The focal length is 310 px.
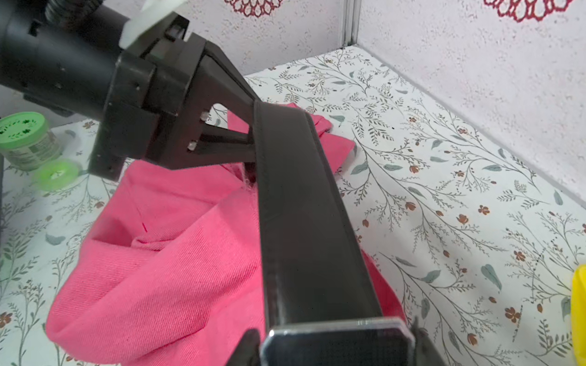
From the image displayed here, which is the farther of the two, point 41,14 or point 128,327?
point 128,327

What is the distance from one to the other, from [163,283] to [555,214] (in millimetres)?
509

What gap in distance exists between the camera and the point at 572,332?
30.8cm

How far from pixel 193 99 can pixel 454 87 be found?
0.58 metres

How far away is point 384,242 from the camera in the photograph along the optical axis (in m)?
0.40

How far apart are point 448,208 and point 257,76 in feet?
1.54

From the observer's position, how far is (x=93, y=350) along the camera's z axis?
25.7 centimetres

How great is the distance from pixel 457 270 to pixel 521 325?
0.09 m

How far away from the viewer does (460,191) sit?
1.477 ft

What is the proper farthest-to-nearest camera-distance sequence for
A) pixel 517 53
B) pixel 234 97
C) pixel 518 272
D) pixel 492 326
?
pixel 517 53
pixel 518 272
pixel 492 326
pixel 234 97

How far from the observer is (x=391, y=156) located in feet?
1.66

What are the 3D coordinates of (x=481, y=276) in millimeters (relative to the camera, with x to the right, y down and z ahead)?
(238, 109, 362)

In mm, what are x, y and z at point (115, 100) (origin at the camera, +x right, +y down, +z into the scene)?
(-77, -35, 151)

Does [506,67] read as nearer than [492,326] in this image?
No

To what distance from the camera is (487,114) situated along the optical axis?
0.55m

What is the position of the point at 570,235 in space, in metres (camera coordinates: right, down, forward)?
(0.390, 0.070, 0.385)

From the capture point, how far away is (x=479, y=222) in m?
0.41

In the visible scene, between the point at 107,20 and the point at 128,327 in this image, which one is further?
the point at 128,327

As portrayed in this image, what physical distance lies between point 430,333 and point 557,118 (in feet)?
1.28

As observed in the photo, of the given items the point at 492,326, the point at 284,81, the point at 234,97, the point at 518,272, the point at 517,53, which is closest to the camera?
the point at 234,97

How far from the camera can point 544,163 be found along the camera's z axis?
18.65 inches

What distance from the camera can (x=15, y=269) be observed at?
0.42 metres

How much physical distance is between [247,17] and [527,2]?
1.760 ft
